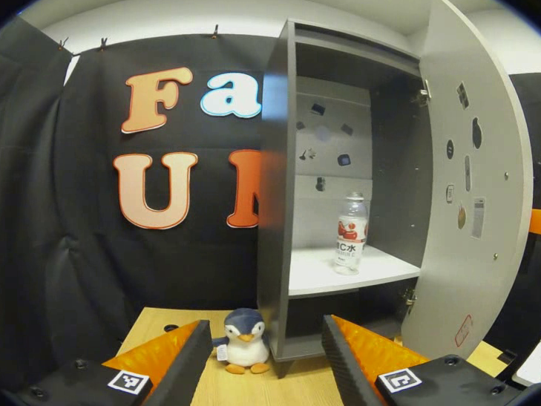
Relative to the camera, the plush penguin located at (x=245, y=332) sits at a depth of 0.473 meters.
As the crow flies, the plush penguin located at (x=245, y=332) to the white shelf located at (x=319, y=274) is 0.233 meters.
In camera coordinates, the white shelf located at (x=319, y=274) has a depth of 0.485 meters.
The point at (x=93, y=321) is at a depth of 0.675 meters.
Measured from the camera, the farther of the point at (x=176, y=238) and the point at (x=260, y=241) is the point at (x=176, y=238).
